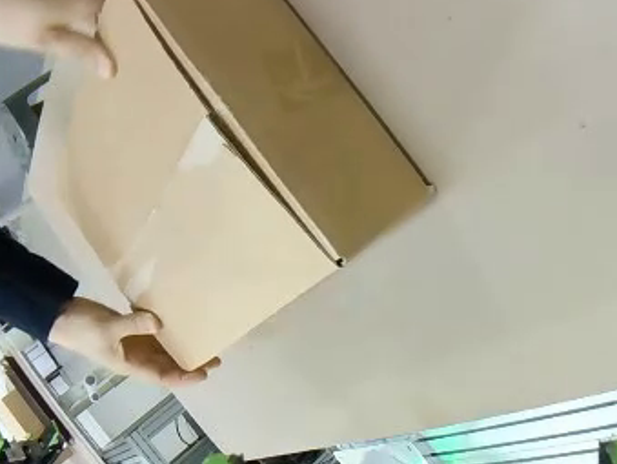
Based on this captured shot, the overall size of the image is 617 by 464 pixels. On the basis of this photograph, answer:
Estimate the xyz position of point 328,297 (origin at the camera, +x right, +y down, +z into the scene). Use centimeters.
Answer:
(1.8, 6.1, 61.2)

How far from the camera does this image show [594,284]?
1.292ft

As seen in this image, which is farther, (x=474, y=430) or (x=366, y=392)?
(x=474, y=430)

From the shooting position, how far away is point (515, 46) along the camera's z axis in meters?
0.353

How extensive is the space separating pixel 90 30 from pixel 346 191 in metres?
0.230

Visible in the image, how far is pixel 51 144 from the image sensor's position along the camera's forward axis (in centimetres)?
91.0

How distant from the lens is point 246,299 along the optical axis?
49.5 centimetres

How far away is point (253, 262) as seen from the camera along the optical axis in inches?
18.11

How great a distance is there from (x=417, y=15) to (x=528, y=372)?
0.904 feet

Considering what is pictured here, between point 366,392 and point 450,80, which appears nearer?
point 450,80

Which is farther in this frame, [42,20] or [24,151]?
[24,151]

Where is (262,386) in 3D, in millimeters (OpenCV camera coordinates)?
(-59, 192, 812)

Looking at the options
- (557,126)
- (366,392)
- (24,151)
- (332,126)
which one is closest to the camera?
(557,126)

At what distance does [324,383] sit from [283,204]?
0.345 meters

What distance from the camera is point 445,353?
534 mm

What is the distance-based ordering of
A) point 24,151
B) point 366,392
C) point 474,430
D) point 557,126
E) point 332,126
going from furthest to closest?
1. point 24,151
2. point 474,430
3. point 366,392
4. point 332,126
5. point 557,126

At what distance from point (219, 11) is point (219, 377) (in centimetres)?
58.6

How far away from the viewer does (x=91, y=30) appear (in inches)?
18.16

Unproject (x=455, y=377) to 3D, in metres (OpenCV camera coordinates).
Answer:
(0.124, 0.123, 0.541)

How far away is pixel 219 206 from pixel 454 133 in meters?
0.166

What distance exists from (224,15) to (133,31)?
62 mm

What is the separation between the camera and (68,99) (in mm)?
799

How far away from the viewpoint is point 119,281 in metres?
0.661
